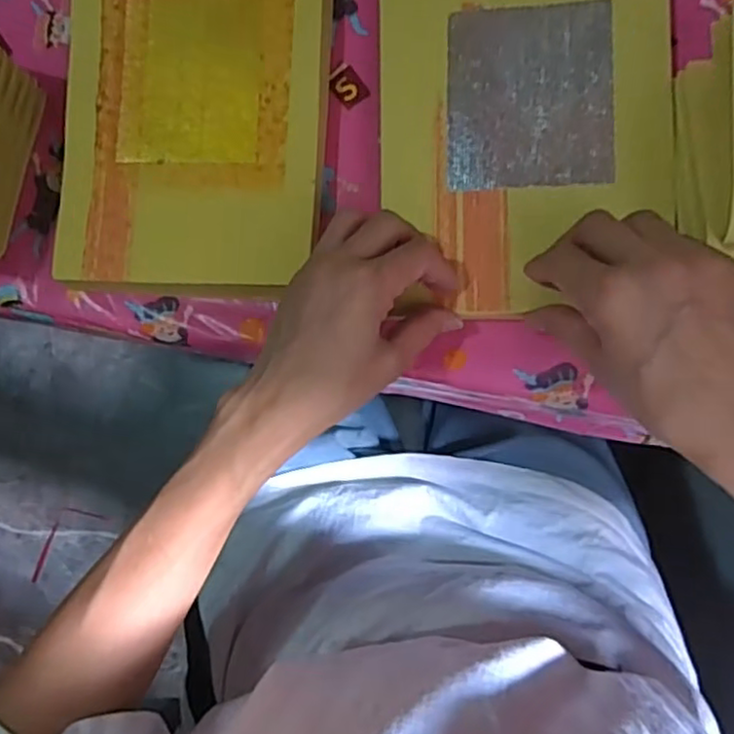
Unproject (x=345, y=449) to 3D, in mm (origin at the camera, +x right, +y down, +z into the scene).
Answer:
(-21, 72, 587)

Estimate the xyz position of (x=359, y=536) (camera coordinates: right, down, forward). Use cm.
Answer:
(-0.7, 13.5, 53.5)

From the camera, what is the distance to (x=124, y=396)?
1.17 meters

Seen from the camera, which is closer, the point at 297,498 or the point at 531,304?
the point at 531,304

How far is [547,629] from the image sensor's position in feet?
1.41

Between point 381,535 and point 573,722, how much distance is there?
25.0cm

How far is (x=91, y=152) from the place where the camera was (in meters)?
0.41

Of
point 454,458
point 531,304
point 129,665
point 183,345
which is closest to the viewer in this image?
point 129,665

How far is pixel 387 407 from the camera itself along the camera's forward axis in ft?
2.11

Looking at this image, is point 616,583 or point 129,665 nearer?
point 129,665

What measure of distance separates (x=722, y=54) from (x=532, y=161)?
10.0 centimetres

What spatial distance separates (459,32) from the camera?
0.40 meters

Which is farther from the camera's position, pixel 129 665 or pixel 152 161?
pixel 152 161

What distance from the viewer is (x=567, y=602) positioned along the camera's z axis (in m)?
0.45

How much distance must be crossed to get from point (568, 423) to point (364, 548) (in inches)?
7.35

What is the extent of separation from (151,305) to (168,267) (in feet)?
0.13

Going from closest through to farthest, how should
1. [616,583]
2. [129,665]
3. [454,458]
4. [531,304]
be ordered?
[129,665] → [531,304] → [616,583] → [454,458]

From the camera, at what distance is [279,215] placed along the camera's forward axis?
0.40m

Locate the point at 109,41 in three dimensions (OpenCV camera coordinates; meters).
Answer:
(-0.161, -0.203, 0.408)

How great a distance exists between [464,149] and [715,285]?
16.1 centimetres

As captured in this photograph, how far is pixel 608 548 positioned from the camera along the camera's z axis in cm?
53.4

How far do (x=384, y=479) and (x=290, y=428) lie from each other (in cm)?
25.2

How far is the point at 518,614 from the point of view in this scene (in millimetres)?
440
